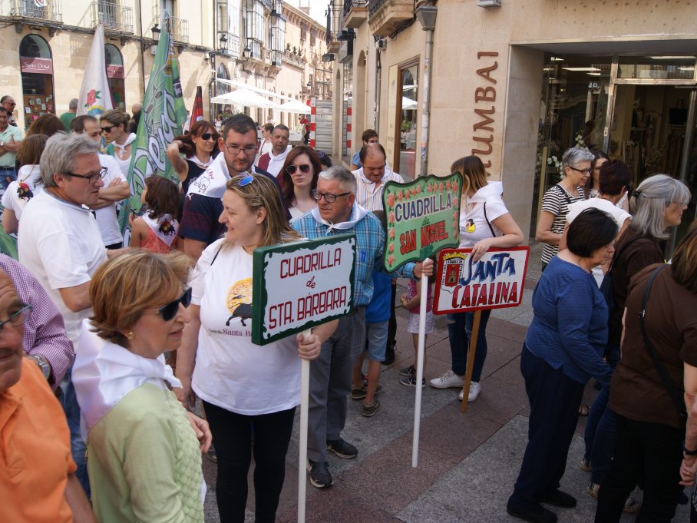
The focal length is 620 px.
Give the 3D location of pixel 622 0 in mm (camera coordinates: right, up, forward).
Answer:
(3539, 3366, 7934)

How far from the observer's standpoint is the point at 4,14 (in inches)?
1114

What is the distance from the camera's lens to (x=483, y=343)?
483 centimetres

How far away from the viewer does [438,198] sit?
406 cm

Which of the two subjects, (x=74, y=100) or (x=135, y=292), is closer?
(x=135, y=292)

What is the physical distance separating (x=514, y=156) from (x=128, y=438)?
856cm

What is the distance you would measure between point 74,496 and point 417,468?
2.55m

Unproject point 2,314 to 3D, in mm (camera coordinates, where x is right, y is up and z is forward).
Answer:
(-857, -131, 1566)

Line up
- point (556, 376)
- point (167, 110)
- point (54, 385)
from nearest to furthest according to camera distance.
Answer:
point (54, 385) < point (556, 376) < point (167, 110)

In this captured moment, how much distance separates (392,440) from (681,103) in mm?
7943

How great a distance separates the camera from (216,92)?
1705 inches

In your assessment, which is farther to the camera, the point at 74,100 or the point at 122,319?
the point at 74,100

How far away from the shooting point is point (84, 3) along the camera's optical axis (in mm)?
31954

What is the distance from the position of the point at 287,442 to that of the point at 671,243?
26.8 feet

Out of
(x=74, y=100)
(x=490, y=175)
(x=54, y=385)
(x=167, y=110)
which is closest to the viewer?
(x=54, y=385)

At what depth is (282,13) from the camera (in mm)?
67269

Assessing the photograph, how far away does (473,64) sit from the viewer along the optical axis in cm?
946

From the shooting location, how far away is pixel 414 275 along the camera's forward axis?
13.6ft

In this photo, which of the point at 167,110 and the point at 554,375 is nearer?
the point at 554,375

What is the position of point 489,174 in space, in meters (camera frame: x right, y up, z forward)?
(2.14, 1.32, 9.40)

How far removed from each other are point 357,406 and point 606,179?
102 inches

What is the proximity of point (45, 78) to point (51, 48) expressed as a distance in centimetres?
146

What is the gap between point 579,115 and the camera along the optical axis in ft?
32.7
